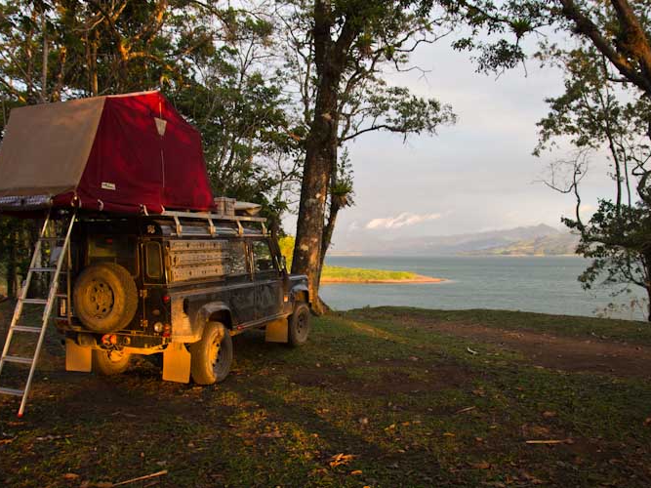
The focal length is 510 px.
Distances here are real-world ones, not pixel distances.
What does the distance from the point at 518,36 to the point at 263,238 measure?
5279mm

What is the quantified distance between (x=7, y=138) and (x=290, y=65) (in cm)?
1709

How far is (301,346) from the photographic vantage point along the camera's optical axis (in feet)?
29.6

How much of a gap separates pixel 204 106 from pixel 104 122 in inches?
578

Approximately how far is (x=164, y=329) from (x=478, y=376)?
4.39m

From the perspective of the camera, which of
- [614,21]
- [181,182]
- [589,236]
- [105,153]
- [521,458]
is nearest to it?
[521,458]

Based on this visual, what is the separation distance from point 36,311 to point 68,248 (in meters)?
8.94

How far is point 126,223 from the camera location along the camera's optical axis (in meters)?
6.07

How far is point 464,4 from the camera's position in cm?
885

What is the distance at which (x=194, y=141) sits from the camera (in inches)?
302

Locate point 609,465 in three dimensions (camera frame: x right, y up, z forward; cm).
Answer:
(237, -184, 430)

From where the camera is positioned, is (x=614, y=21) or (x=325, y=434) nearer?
(x=325, y=434)

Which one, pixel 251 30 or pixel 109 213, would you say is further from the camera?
pixel 251 30

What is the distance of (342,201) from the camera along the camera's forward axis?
1658cm

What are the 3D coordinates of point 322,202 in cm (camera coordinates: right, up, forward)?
(-8, 109, 1334)

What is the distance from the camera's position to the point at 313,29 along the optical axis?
1379cm

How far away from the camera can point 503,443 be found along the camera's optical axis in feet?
15.5

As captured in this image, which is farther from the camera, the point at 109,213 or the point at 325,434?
the point at 109,213

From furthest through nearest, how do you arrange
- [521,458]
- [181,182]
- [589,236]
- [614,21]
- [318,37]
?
[589,236] > [614,21] > [318,37] > [181,182] > [521,458]

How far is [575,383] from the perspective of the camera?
22.9 feet

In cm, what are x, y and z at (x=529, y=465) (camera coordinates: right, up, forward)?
(169, -183, 425)

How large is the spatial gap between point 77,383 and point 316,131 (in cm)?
870

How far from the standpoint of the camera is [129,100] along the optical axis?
623cm
